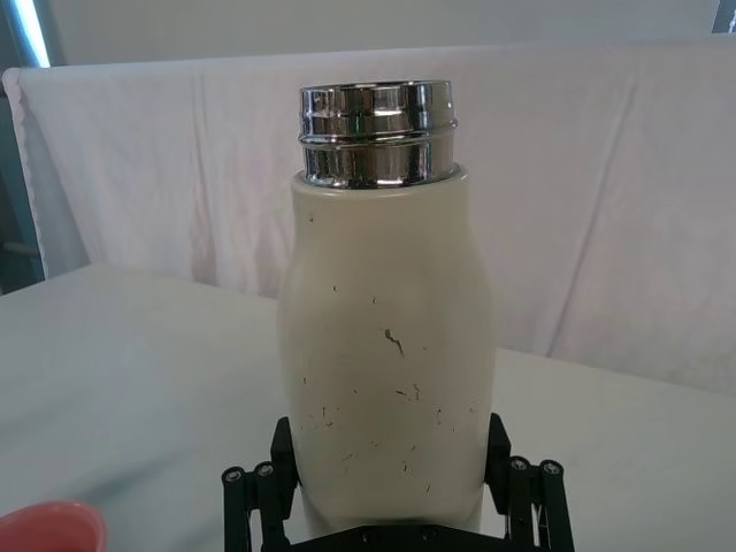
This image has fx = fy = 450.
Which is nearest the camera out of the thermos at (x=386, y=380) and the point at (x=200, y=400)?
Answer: thermos at (x=386, y=380)
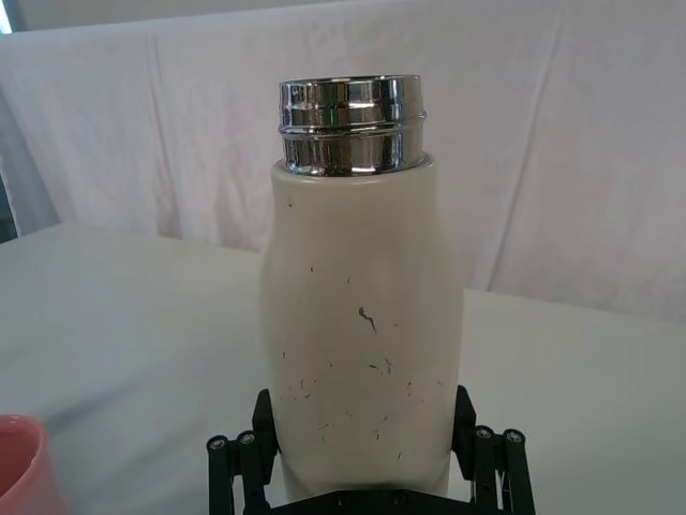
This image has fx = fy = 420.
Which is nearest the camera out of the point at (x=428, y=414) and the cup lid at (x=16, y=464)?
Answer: point at (x=428, y=414)
